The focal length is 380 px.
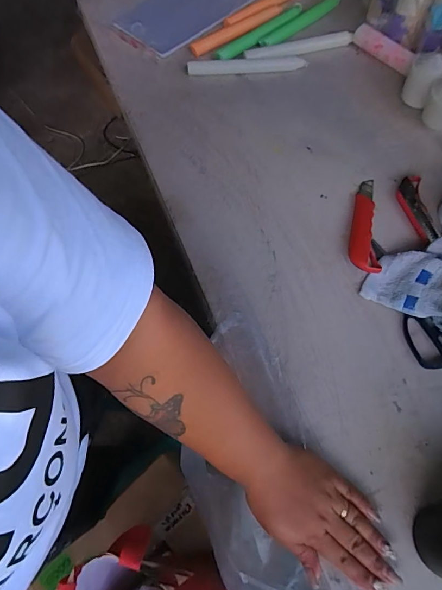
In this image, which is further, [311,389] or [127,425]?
[127,425]

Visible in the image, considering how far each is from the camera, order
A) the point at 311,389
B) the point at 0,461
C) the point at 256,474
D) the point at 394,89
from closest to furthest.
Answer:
the point at 0,461
the point at 256,474
the point at 311,389
the point at 394,89

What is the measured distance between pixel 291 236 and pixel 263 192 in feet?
0.28

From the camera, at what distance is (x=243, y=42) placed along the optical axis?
693 millimetres

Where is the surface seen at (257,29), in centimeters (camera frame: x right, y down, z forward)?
(6.7, -48.7, 68.6)

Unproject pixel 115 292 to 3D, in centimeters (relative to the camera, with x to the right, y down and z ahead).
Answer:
(-5.9, -0.2, 21.7)

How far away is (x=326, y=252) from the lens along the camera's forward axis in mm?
511

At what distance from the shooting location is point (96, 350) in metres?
0.23

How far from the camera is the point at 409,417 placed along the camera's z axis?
422 millimetres

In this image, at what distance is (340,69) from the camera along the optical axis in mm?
660

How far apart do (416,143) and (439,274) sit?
0.26 meters

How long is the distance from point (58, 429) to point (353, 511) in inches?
12.44

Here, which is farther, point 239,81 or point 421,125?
point 239,81

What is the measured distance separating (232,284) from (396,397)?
9.21 inches

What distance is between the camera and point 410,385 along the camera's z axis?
0.43 m

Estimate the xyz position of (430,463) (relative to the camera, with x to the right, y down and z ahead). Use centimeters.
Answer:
(21.8, 17.5, 40.0)

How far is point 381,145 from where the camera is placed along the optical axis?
1.914 feet

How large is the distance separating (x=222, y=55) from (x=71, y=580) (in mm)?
788

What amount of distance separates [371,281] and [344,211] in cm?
11.5

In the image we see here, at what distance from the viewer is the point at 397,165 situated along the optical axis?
1.851 feet

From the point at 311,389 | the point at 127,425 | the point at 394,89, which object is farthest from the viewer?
the point at 127,425

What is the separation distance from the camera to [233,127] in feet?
2.01

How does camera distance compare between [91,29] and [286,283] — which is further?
[91,29]
